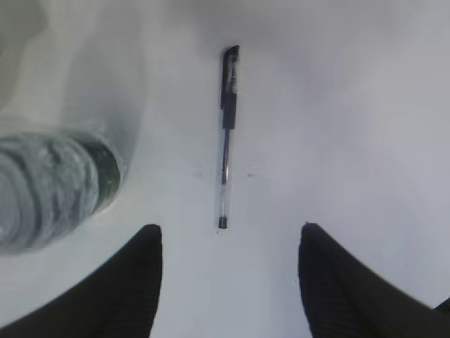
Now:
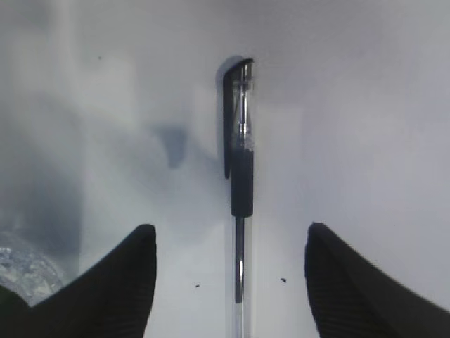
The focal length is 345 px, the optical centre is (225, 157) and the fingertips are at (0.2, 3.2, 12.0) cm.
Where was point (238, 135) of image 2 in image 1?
[229, 83]
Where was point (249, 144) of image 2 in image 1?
[235, 88]
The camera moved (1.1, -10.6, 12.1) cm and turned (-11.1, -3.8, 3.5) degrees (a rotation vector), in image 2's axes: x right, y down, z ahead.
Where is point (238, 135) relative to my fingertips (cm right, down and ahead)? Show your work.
Match in image 1: (229, 83)
Lens distortion: small
Without the rotation = (229, 83) rotated by (11.1, 3.8, -3.5) degrees = (246, 8)
Parallax in y = 8 − 135 = -127 px
Pixels from centre = 8 − 157 = -149 px
Depth = (focal length × move down − pixels from centre × move ahead) ÷ parallax = (345 × (-10.6) − (-149) × 12.1) ÷ (-127) = (-3657 − (-1802.9)) ÷ (-127) = -1854.1 ÷ (-127) = 14.6 cm
Right of the camera = (x − centre x) × depth ÷ focal length = (238 − 225) × 14.6 ÷ 345 = 0.6 cm
Down from the camera = (y − centre y) × depth ÷ focal length = (135 − 157) × 14.6 ÷ 345 = -0.9 cm
Offset = (right, down, depth) − fingertips = (0.6, -0.9, 14.6) − (0.2, 3.2, 12.0) = (0.4, -4.1, 2.6) cm
Between the fingers? no
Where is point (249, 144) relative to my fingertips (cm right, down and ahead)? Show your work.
Match in image 1: (235, 88)
Lens distortion: small
Without the rotation = (235, 88) rotated by (11.1, 3.8, -3.5) degrees = (253, 13)
Parallax in y = 13 − 144 = -131 px
Pixels from centre = 13 − 157 = -144 px
Depth = (focal length × move down − pixels from centre × move ahead) ÷ parallax = (345 × (-10.6) − (-144) × 12.1) ÷ (-131) = (-3657 − (-1742.4)) ÷ (-131) = -1914.6 ÷ (-131) = 14.6 cm
Right of the camera = (x − centre x) × depth ÷ focal length = (249 − 225) × 14.6 ÷ 345 = 1.0 cm
Down from the camera = (y − centre y) × depth ÷ focal length = (144 − 157) × 14.6 ÷ 345 = -0.6 cm
Offset = (right, down, depth) − fingertips = (1.0, -0.6, 14.6) − (0.2, 3.2, 12.0) = (0.8, -3.8, 2.6) cm
Between the fingers? no
